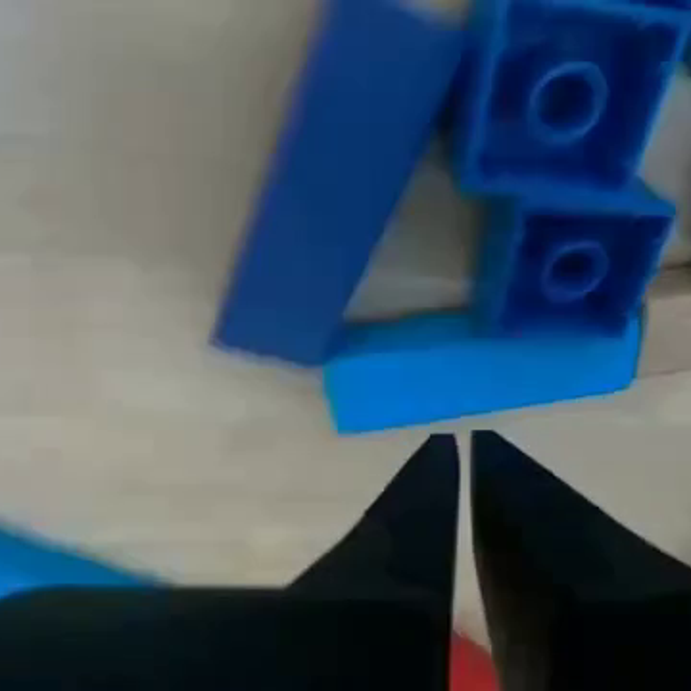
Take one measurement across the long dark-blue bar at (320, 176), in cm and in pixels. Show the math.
Physical size ≈ 2.4 cm
Edges: (271, 160), (397, 201)
Size in pixels = sqrt((397 - 271)^2 + (201 - 160)^2) = 133 px
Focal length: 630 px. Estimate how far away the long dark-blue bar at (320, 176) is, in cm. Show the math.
Depth = focal length * physical size / size in pixels = 630 * 2.4 / 133 = 11.4 cm
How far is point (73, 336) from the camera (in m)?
0.145
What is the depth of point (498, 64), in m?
0.102
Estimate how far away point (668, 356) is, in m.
0.156
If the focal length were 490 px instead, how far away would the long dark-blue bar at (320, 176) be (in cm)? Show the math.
Depth = focal length * physical size / size in pixels = 490 * 2.4 / 133 = 8.8 cm
